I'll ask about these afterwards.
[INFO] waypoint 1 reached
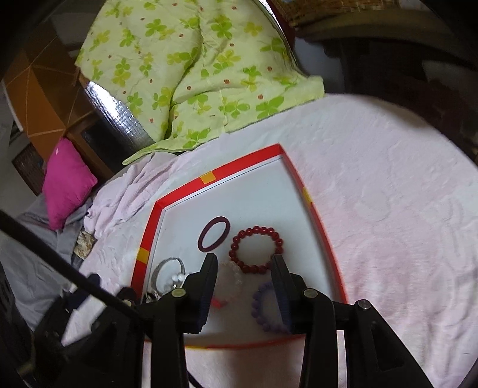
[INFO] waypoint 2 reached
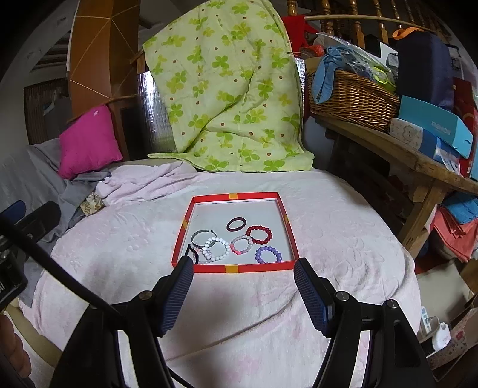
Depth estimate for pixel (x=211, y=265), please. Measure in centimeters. 34.9 centimeters
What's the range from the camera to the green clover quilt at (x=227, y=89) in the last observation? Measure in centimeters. 80.7 centimeters
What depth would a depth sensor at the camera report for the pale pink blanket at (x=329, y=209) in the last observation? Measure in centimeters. 53.4 centimeters
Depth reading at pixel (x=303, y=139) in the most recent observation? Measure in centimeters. 104.5 centimeters
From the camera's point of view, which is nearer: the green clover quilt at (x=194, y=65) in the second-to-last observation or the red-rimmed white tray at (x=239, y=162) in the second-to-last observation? the red-rimmed white tray
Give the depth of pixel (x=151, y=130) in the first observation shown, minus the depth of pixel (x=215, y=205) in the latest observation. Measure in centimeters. 14.0 centimeters
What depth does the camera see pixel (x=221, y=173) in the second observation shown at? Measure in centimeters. 77.9 centimeters
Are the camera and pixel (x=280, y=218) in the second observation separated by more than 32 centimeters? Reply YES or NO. YES
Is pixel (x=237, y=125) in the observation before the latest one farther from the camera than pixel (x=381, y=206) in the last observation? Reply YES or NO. NO
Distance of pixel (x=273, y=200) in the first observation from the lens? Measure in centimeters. 24.3 centimeters
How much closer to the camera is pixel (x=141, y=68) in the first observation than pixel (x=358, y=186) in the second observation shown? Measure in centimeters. 37.3 centimeters
